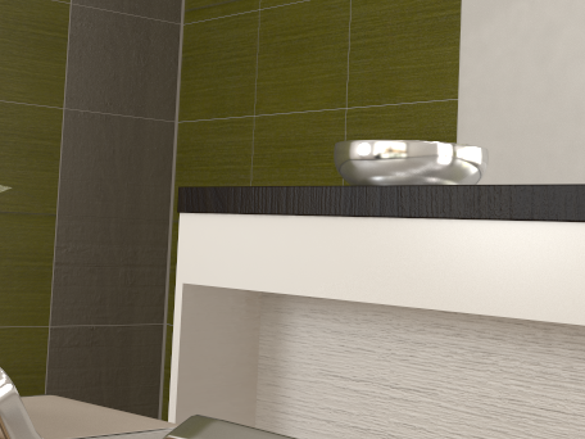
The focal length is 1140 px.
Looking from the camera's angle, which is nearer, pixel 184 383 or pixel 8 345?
pixel 184 383

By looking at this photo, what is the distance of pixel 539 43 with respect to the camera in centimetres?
333

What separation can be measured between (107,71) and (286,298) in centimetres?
240

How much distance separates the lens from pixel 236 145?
14.6ft

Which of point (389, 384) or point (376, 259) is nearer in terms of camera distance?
point (376, 259)

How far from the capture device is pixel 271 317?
242 cm

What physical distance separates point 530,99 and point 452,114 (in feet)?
1.01

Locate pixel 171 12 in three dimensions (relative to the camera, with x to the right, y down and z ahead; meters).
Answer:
(-0.51, -0.87, 4.73)

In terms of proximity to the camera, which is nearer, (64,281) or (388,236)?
(388,236)

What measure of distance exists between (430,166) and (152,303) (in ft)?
8.90

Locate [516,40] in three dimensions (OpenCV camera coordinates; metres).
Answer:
(0.68, -0.54, 3.40)

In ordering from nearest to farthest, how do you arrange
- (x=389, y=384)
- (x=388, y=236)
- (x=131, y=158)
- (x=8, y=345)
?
(x=388, y=236) < (x=389, y=384) < (x=8, y=345) < (x=131, y=158)

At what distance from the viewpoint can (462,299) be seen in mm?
1749

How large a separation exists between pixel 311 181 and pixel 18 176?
112 cm

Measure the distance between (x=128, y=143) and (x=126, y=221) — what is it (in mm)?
316

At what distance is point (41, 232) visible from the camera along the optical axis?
4.38 metres

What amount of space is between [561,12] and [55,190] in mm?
2101

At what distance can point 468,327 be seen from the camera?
2005 mm

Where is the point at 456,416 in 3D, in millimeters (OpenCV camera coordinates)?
(287, 344, 2021)

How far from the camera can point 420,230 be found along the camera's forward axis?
1823 mm

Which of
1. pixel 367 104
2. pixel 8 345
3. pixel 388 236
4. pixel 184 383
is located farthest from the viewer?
pixel 8 345

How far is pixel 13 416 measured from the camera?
1.58 m

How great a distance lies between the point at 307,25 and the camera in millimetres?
4145
